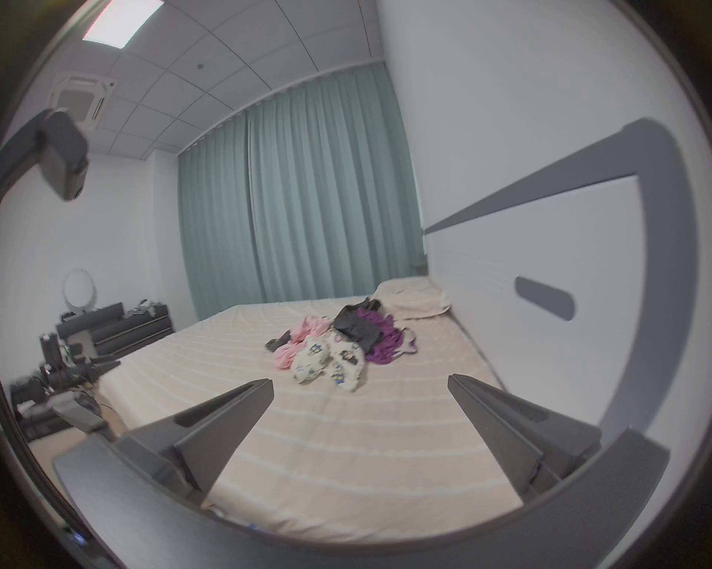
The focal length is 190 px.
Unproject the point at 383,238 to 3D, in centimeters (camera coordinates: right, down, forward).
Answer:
(26.8, -44.3, 178.2)

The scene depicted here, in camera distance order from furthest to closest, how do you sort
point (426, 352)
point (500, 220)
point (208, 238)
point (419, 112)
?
1. point (208, 238)
2. point (419, 112)
3. point (426, 352)
4. point (500, 220)

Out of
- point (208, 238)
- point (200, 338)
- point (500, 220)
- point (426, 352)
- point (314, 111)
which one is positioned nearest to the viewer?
point (500, 220)

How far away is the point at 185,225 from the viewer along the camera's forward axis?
2.237m

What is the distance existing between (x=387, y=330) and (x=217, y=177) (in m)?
2.780

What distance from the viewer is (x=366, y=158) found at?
1632 millimetres

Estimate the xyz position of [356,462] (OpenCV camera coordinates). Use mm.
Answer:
(2, 333, 281)

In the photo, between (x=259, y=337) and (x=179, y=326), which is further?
(x=179, y=326)

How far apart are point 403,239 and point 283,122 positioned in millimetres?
1886

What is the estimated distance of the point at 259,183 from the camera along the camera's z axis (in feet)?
6.162

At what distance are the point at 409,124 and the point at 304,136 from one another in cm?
112.0

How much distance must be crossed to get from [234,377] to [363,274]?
143.2 cm

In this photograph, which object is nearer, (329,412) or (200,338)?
(329,412)

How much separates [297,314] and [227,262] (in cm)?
156.2

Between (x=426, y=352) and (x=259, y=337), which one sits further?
(x=259, y=337)

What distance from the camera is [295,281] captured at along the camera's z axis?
2.006 m

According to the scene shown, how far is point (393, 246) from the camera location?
1.801 metres

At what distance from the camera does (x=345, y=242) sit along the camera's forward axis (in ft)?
5.942

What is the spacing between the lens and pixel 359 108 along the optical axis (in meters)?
1.521

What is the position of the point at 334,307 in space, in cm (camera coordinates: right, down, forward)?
(-14.8, 15.9, 134.3)

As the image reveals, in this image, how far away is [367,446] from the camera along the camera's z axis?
1.033 ft

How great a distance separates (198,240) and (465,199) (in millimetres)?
3103

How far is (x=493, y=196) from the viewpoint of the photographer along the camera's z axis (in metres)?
0.355
